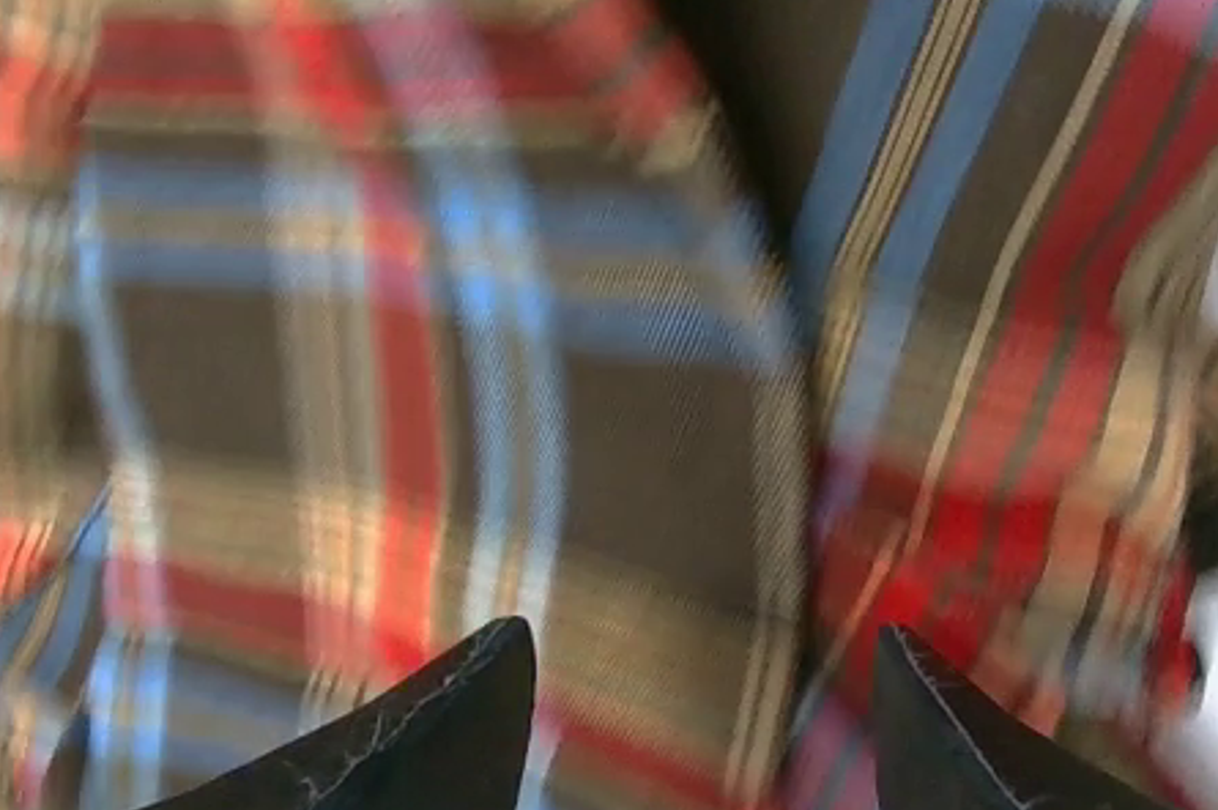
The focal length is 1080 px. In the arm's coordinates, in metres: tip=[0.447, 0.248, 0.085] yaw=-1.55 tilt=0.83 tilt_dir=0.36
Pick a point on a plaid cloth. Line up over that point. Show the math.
Plaid cloth: at (661, 272)
Going straight down, the gripper lands at: (755, 614)
Error right in the image: about -0.013 m
Error up in the image: about 0.053 m
Image right, in the arm's axes = (cos(yaw), sin(yaw)) = (cos(-1.55), sin(-1.55)) = (0.021, -1.000)
Image up, in the arm's axes = (-sin(yaw), cos(yaw)) = (1.000, 0.021)
Move = error right * image right + error up * image up = -0.013 * (0.021, -1.000) + 0.053 * (1.000, 0.021) = (0.053, 0.014) m
Target = tip + move = (0.447, 0.248) + (0.053, 0.014) = (0.500, 0.262) m
Length of the move = sqrt(0.053^2 + 0.014^2) = 0.055 m
Lined up already (within 0.02 m)? 0.055 >= 0.02, so no
